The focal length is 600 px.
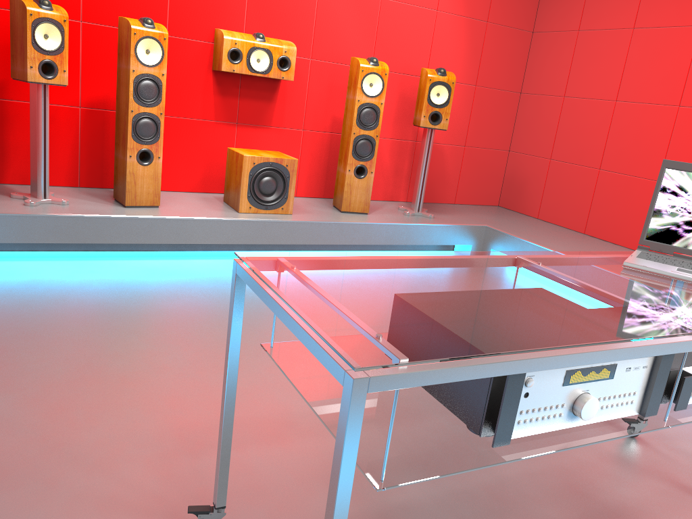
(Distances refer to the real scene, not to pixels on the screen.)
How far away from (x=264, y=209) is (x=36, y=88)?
140 centimetres

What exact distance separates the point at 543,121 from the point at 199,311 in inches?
138

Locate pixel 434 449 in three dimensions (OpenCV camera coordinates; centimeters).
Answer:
(15, 32, 101)

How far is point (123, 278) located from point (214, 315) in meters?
0.63

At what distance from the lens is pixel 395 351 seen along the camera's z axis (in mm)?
863

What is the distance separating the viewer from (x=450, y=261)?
1419 mm

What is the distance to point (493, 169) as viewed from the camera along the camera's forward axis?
5314 mm

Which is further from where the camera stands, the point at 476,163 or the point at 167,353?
the point at 476,163

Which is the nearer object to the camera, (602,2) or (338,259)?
(338,259)

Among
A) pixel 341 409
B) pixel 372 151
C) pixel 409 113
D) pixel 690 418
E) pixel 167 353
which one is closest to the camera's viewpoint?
pixel 341 409

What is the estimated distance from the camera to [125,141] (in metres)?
3.38

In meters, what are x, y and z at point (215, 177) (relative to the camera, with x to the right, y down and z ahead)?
(-0.92, -0.58, 4.21)

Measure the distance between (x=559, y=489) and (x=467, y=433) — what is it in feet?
2.92

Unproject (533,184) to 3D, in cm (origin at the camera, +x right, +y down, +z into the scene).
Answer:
(159, -63, 508)

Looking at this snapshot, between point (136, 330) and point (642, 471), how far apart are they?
193 cm

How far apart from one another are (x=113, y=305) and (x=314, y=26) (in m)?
2.53

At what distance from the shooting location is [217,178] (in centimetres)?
422

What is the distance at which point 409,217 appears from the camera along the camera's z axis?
4348 millimetres

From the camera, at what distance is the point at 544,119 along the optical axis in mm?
4967

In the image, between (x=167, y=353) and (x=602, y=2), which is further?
(x=602, y=2)

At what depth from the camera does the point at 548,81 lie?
493 centimetres

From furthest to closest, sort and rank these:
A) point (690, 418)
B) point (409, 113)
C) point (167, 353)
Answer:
1. point (409, 113)
2. point (167, 353)
3. point (690, 418)

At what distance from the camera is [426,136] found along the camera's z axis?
14.2 ft
